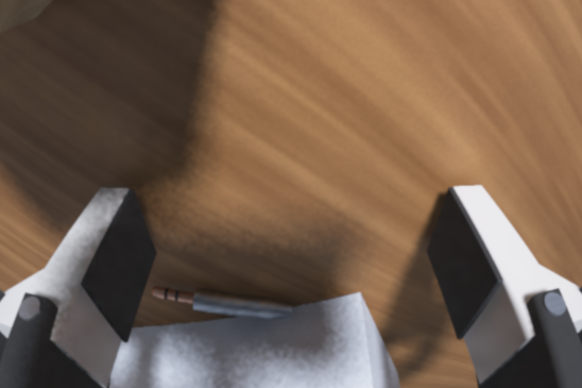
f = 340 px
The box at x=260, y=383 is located 50 millimetres from the end effector's fingertips.
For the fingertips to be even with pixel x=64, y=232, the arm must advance 5 millimetres.
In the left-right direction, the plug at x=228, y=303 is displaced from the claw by 19 millimetres left.
